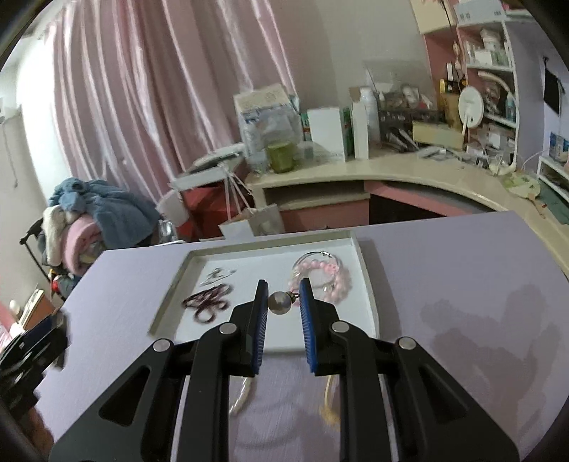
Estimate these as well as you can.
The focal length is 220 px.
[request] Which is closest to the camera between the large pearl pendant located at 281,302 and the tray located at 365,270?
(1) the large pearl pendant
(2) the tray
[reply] 1
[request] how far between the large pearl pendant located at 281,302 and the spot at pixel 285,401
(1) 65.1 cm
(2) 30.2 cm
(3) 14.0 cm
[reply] 3
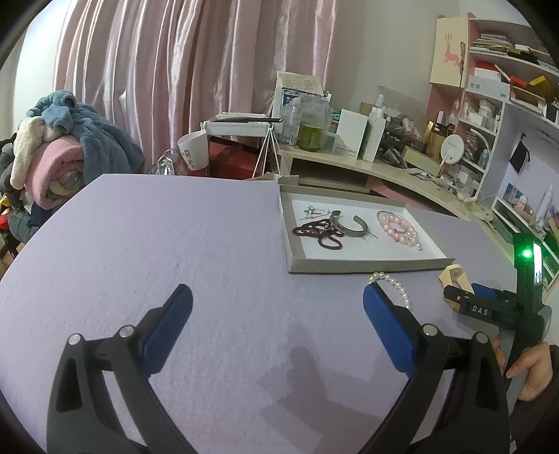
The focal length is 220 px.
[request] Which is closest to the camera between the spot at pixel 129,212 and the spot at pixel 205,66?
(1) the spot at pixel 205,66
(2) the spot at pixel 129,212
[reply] 2
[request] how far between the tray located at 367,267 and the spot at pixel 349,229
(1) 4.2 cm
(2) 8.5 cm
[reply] 2
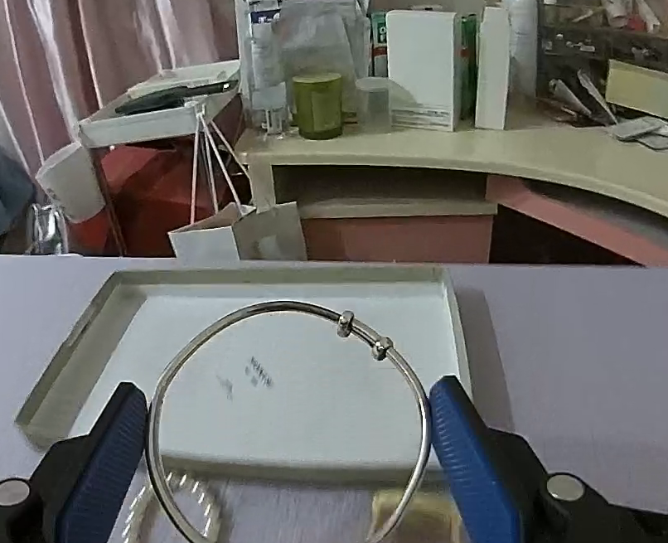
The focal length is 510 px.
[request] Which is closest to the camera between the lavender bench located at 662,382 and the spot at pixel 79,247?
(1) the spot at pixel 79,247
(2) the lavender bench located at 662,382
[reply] 2
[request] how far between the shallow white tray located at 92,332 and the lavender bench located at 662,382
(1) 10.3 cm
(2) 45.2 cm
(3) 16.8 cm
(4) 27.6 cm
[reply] 2
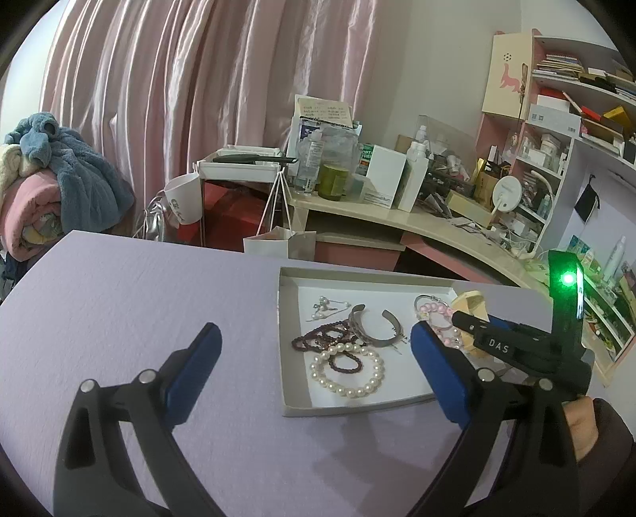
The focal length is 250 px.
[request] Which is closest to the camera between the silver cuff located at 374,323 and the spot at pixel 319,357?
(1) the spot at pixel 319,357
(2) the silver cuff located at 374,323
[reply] 1
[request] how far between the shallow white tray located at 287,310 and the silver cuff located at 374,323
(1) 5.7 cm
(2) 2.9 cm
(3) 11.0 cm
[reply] 3
